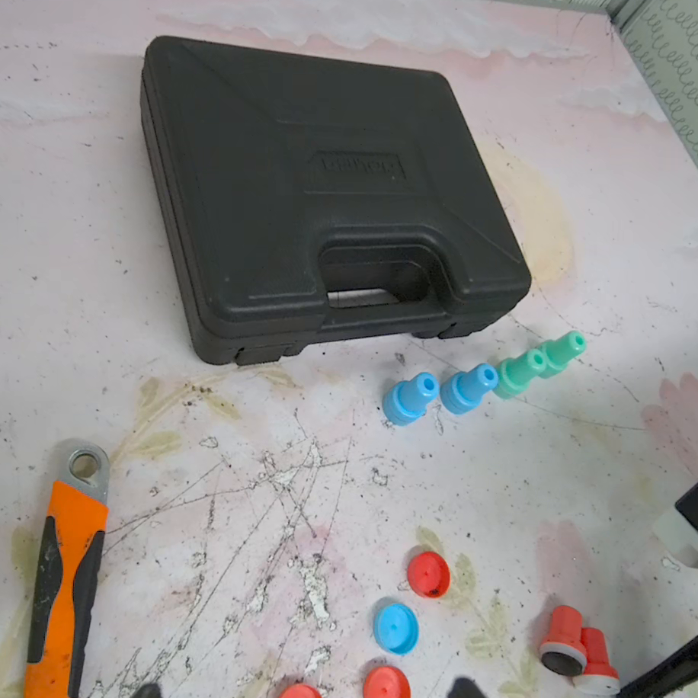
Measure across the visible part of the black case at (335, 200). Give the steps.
Actual size ≈ 18.4 cm
Opposite edges: (316, 57), (354, 337)
Apparent size = √((354 - 316)² + (337 - 57)²) = 283 px
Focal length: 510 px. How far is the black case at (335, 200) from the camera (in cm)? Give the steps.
Distance from the camera = focal length · actual size / apparent size = 510 · 18.4 / 283 = 33.2 cm
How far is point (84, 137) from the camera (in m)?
0.34
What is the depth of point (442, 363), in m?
0.39
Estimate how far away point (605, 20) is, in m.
0.67
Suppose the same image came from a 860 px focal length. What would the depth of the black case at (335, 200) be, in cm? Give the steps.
Distance from the camera = focal length · actual size / apparent size = 860 · 18.4 / 283 = 55.9 cm
